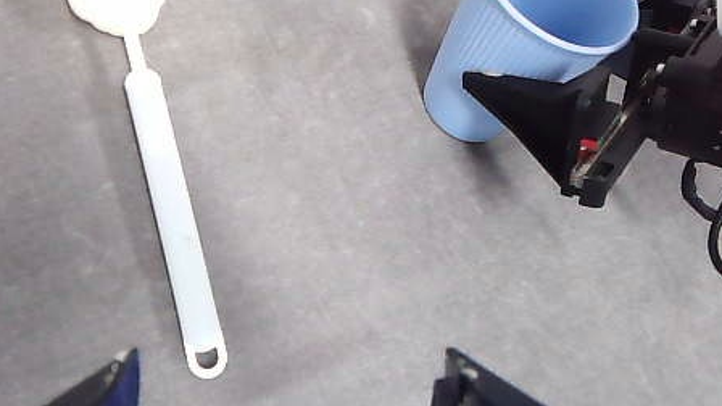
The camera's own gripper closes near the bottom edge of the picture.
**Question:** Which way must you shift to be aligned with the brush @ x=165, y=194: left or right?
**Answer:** left

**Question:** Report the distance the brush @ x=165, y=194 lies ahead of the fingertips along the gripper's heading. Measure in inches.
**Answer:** 9.7 inches

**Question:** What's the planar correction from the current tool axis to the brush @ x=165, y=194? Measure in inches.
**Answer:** 2.5 inches left, then 1.6 inches down

